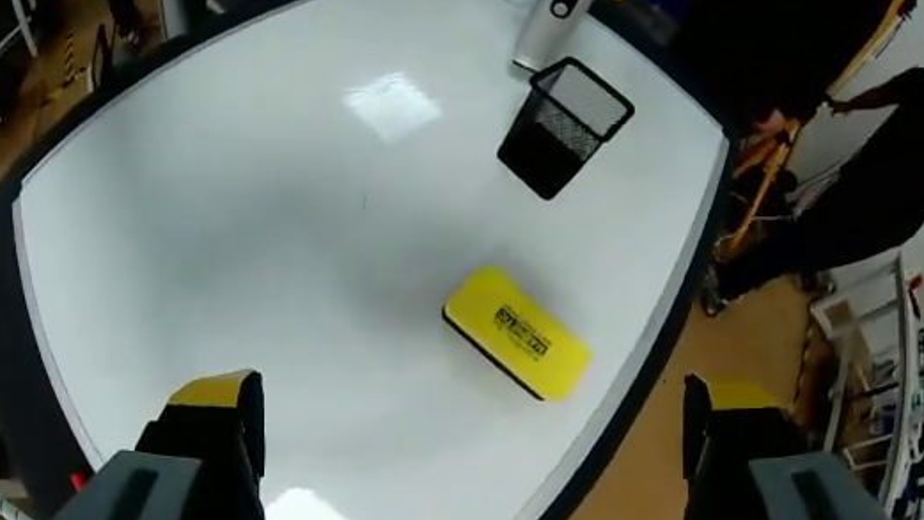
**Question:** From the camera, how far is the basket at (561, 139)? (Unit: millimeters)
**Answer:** 294 millimeters.

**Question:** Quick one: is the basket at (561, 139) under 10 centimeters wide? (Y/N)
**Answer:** Y.

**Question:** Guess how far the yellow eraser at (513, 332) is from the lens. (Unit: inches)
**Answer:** 9.9 inches.

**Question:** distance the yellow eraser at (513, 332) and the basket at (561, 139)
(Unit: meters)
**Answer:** 0.156 meters.

